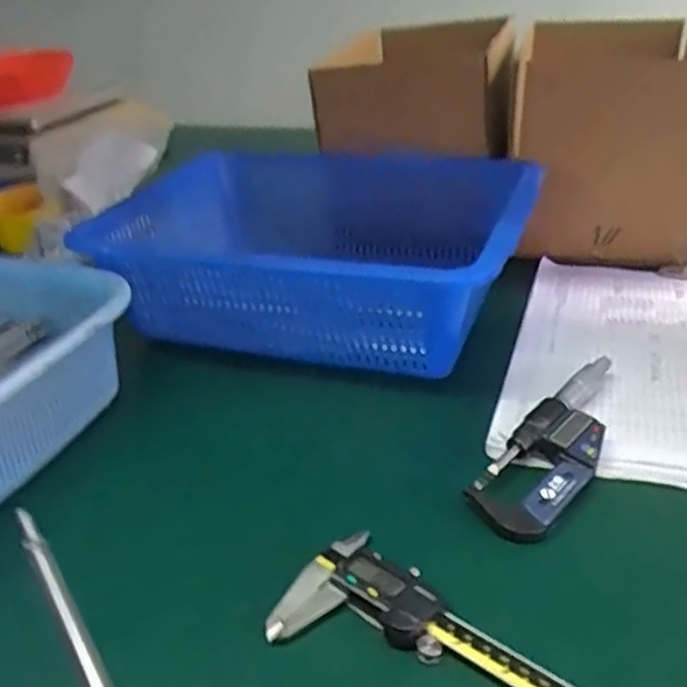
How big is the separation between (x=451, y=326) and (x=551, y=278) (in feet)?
0.655

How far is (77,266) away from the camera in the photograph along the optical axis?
0.565 meters

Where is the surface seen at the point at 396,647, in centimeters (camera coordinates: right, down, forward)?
(2.6, 14.8, 35.4)

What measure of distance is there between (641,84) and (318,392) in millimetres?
442

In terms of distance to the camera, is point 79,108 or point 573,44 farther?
point 79,108

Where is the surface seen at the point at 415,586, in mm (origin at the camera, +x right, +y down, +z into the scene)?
(37, 124, 371)

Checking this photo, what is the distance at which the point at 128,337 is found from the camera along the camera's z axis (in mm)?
580

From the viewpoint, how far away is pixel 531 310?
63.5 cm

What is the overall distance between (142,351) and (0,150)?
45.3 centimetres

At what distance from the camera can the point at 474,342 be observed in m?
0.583

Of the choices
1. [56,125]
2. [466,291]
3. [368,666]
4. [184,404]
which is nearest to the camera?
[368,666]

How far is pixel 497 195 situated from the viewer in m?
0.663

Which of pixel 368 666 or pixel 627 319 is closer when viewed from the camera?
pixel 368 666

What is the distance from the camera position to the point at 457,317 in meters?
0.522

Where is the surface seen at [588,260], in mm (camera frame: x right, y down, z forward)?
(235, -80, 696)

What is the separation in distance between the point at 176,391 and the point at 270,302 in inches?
4.10

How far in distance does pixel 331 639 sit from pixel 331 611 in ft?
0.051

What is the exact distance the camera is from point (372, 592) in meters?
0.371

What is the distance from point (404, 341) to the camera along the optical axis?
551 millimetres

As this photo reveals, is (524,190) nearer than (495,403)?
No

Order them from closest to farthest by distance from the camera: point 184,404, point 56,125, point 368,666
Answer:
point 368,666
point 184,404
point 56,125

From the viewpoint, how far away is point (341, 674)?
0.347m

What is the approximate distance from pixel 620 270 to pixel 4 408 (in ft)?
1.766
